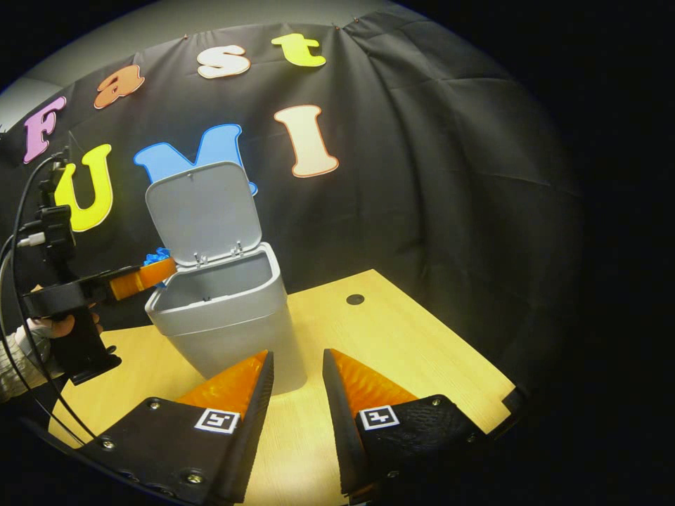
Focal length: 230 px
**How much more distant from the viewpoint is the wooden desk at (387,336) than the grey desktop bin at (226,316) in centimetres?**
25.6 centimeters.

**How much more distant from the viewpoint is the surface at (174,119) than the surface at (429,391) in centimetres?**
10.8 centimeters.

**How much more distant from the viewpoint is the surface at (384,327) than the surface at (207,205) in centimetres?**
20.0 centimeters.

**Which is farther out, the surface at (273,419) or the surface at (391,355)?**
The surface at (391,355).

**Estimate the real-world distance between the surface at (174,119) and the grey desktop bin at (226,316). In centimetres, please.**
70.2 centimeters.

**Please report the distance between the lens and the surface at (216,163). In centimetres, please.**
31.9 centimeters.

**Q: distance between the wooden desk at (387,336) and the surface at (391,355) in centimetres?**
6.9 centimeters.

